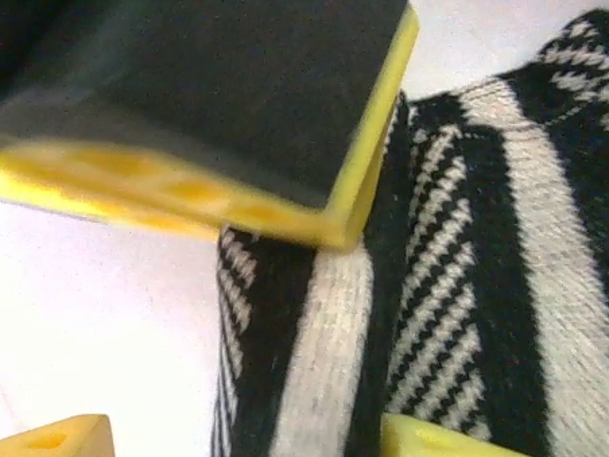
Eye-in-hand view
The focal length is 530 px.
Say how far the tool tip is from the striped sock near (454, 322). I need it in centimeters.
4.6 centimeters
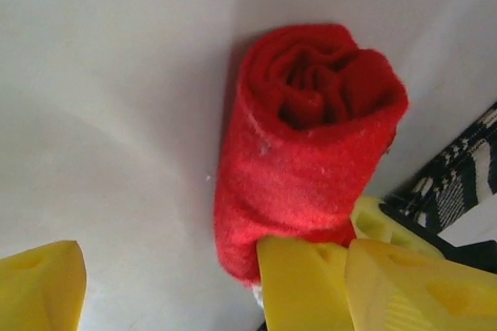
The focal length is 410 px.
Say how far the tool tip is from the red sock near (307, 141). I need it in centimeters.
3.6 centimeters
